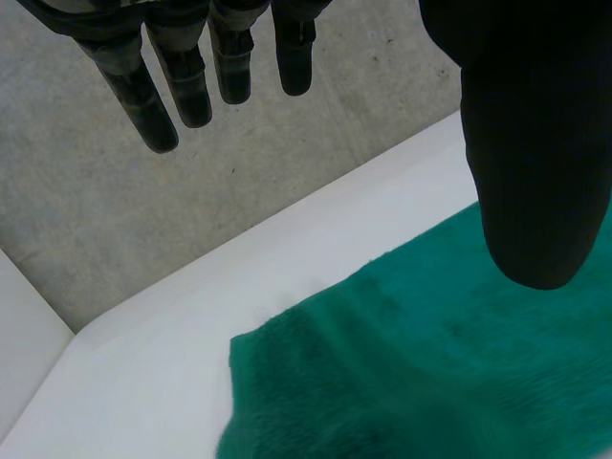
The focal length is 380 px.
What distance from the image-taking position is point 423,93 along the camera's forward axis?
711mm

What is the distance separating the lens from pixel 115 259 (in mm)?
640

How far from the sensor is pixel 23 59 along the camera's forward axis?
1.723ft

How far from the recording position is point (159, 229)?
2.124ft

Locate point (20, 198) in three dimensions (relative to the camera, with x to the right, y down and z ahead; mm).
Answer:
(-443, -53, 575)

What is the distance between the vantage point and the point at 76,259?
0.624m

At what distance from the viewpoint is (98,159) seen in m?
0.589

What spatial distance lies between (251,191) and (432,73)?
0.409m

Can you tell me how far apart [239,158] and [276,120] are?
0.304 ft

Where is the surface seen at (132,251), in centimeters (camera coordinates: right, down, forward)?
(-30.0, 3.2, 64.4)

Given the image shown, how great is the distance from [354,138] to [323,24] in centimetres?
19.8

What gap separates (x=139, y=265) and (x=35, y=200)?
0.184m

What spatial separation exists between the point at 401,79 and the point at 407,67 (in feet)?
0.083

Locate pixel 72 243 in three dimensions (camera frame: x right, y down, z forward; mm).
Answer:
(-387, 18, 614)

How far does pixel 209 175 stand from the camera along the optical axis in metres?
0.645

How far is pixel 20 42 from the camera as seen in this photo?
51.9cm

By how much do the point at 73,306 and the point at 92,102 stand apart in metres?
0.341

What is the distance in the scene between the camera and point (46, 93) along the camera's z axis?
0.544 m
